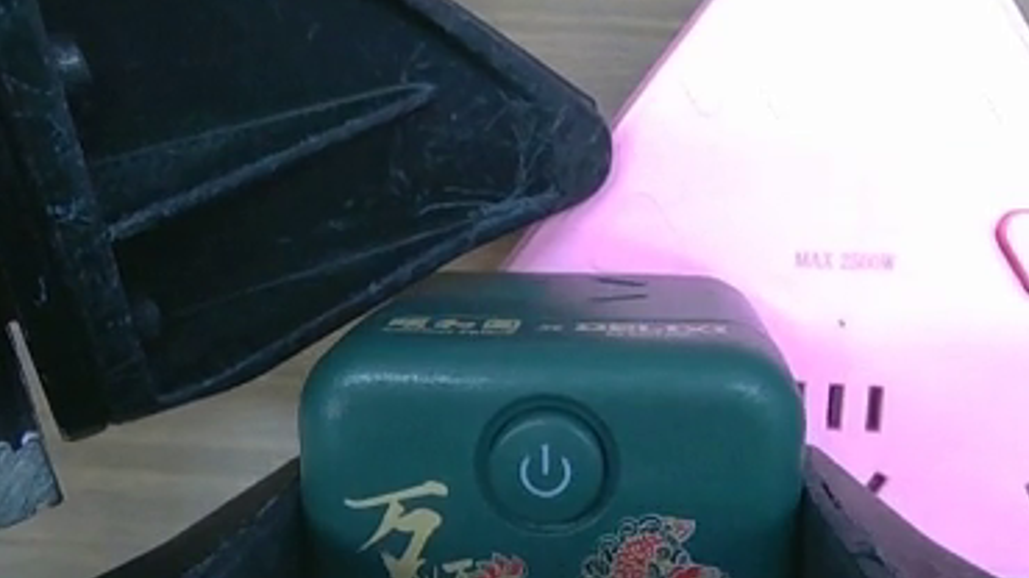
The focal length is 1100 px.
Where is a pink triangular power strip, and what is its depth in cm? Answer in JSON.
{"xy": [924, 195], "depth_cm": 16.6}
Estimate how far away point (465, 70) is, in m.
0.139
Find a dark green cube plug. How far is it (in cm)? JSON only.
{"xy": [549, 540], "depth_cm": 12.0}
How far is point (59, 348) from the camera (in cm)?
11.2
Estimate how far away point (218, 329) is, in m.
0.128
